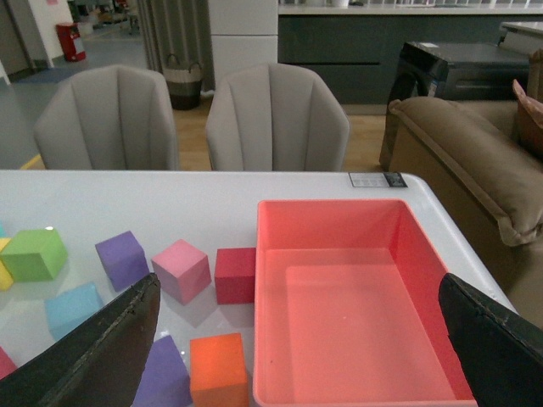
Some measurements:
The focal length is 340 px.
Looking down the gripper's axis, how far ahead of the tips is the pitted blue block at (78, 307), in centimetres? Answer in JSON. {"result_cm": 23.2}
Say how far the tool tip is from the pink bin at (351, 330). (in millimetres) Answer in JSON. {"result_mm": 435}
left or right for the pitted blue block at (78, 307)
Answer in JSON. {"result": "left"}
